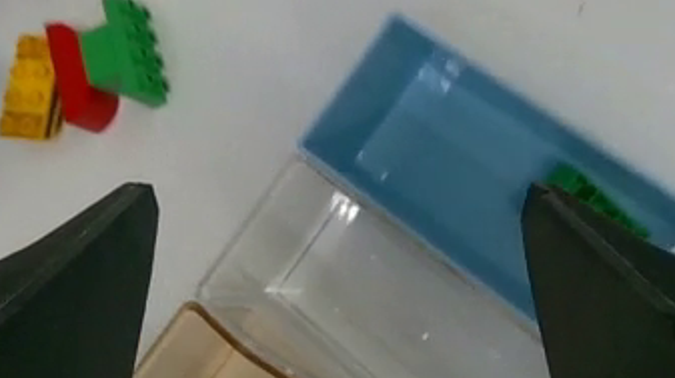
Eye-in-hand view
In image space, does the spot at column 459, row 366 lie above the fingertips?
No.
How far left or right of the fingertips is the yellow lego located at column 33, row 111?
Estimate: 0.180 m left.
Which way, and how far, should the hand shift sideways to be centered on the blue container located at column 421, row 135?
Approximately 0.039 m right.
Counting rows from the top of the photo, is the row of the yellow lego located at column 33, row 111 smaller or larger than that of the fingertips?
The row number is smaller for the yellow lego located at column 33, row 111.
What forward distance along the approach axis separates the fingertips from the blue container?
Still 0.162 m.
